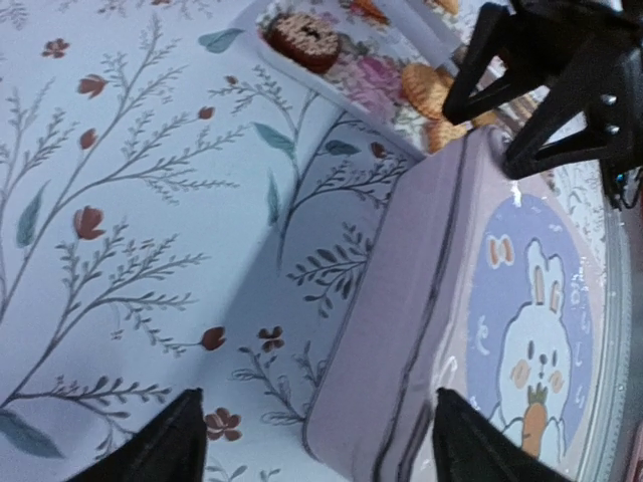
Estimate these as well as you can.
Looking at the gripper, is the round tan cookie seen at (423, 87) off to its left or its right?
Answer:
Right, that's it.
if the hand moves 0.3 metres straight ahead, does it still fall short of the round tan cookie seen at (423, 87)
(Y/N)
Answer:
N
